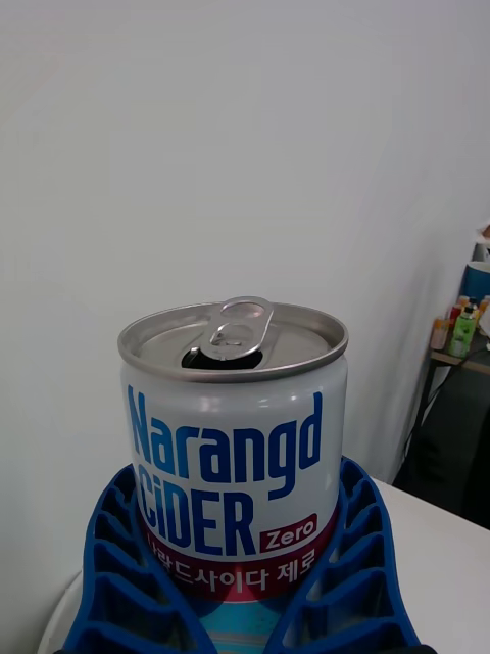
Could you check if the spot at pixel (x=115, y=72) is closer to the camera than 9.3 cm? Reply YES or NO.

NO.

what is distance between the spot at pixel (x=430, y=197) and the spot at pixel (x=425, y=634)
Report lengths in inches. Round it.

28 in.

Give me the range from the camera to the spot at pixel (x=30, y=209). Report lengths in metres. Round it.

0.21 m.

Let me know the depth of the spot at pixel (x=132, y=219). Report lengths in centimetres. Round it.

26 cm.

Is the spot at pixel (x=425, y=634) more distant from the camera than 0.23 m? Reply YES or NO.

YES.

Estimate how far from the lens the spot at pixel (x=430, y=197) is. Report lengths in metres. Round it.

0.79 m.

